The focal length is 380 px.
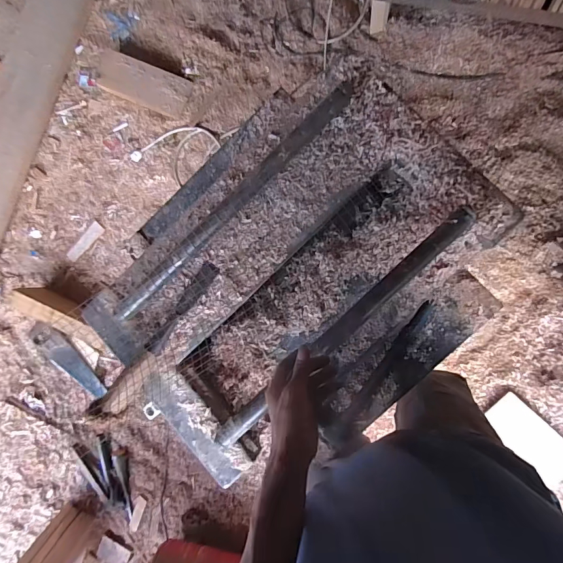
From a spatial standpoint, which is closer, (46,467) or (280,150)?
(280,150)

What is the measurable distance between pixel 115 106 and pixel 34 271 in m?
0.777

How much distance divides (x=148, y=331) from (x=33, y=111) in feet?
4.894

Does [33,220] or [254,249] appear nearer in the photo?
[254,249]

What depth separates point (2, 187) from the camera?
166.4 cm

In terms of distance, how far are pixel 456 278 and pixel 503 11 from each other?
102.2 cm

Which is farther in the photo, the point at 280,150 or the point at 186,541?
the point at 186,541

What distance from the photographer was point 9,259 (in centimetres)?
169.5

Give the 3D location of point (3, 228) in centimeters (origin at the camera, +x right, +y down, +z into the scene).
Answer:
(-118.9, -23.1, 170.0)

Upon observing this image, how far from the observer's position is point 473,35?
1.134 m

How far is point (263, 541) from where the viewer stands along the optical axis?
0.390 metres

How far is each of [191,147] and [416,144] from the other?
3.619 ft

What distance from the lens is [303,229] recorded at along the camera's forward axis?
625 mm

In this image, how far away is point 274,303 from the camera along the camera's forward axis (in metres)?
0.692

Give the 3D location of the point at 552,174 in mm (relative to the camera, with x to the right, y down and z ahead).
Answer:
(851, -337, 1131)

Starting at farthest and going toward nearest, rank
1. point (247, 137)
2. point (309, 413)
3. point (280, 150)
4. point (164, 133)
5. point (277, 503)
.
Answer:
point (164, 133), point (247, 137), point (280, 150), point (309, 413), point (277, 503)

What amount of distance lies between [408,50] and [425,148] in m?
0.846

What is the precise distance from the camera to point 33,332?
1668 mm

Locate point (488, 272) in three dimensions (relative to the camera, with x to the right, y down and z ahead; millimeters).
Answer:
(672, -31, 1196)

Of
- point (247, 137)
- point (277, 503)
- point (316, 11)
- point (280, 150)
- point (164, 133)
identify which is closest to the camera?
point (277, 503)

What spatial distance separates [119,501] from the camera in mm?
1586

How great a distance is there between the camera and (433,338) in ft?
2.439

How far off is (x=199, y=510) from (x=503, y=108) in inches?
69.23
